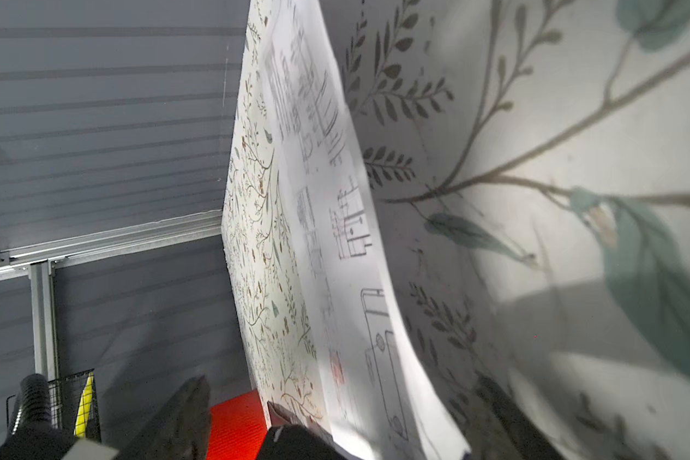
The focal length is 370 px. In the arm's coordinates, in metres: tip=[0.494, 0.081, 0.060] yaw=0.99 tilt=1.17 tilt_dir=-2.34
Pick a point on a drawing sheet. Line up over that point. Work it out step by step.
Drawing sheet: at (367, 359)
Spot straight below the gripper: (476, 346)
Offset right in the picture ≈ -0.066 m
Offset up in the picture ≈ -0.054 m
Picture right, in the arm's axes = (cos(yaw), sin(yaw)) = (cos(0.99), sin(0.99)) = (0.549, 0.836)
Picture up, in the arm's axes = (-sin(yaw), cos(yaw)) = (-0.836, 0.549)
Move = offset right · picture right + offset up · picture up = -0.066 · (0.549, 0.836) + (-0.054) · (-0.836, 0.549) = (0.009, -0.085) m
Goal = tip + move = (0.494, 0.081) + (0.009, -0.085) = (0.503, -0.004) m
Length of the move = √(0.009² + (-0.085)²) = 0.085 m
Lined up before moving (within 0.02 m)? 0.085 ≥ 0.02, so no
